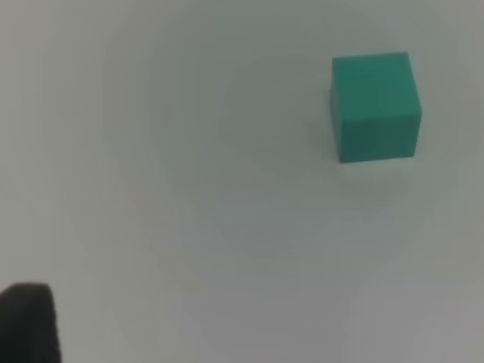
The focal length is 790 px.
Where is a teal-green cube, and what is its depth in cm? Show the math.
Pixel: (376, 106)
Edge pixels: (372, 56), (381, 159)
Span in pixels = √((381 - 372)² + (159 - 56)²) = 103 px
Real span ≈ 5.5 cm
Depth = focal length · real span / span in pixels = 790 · 5.5 / 103 = 42.2 cm
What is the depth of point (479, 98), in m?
0.45
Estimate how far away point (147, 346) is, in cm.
36.8
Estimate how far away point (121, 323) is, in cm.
37.4
